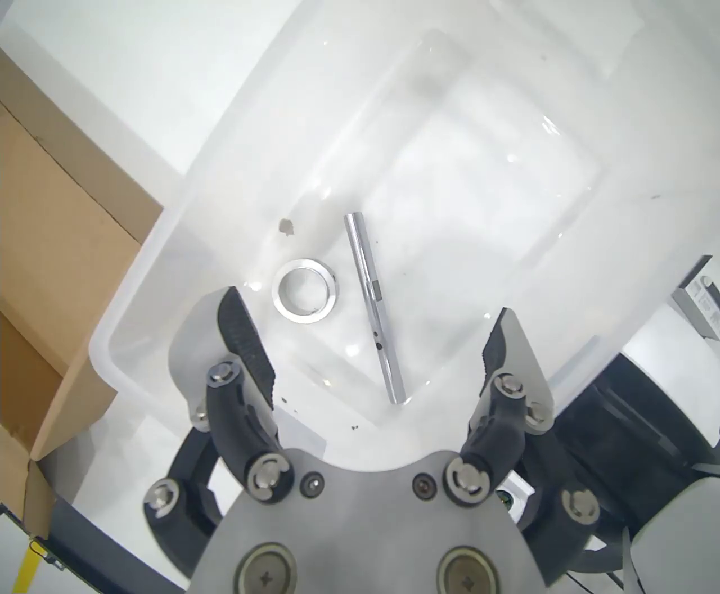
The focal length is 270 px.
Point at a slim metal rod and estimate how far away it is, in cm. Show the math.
Location: (373, 307)
Edges: (352, 213), (400, 404)
Apparent span = sqrt((400 - 352)^2 + (404 - 213)^2) = 197 px
True span ≈ 15.7 cm
Depth = focal length * true span / apparent span = 270 * 15.7 / 197 = 21.5 cm
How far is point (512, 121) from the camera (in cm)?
18.6
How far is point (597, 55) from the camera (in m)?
0.174
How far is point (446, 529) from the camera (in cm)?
5.2
